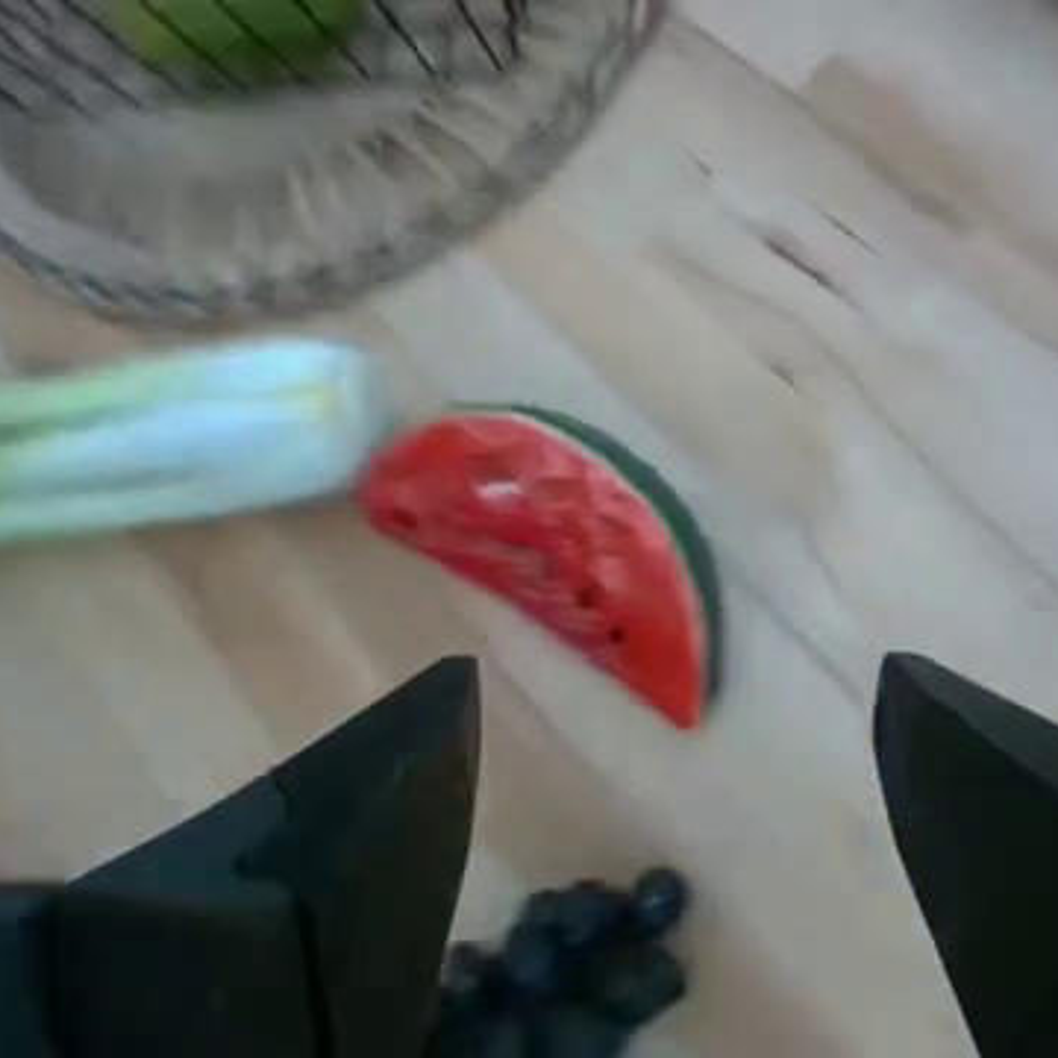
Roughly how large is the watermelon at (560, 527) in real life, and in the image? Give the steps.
Actual size ≈ 12.4 cm
Edge pixels: (410, 429), (720, 632)
Size in pixels = √((720 - 410)² + (632 - 429)²) = 371 px
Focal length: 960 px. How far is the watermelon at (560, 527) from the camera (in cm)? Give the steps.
Depth = focal length · actual size / size in pixels = 960 · 12.4 / 371 = 32.1 cm
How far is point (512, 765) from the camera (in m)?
0.319
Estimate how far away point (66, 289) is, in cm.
41.7
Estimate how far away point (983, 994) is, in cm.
8.2
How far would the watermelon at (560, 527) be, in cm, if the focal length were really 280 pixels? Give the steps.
Depth = focal length · actual size / size in pixels = 280 · 12.4 / 371 = 9.4 cm
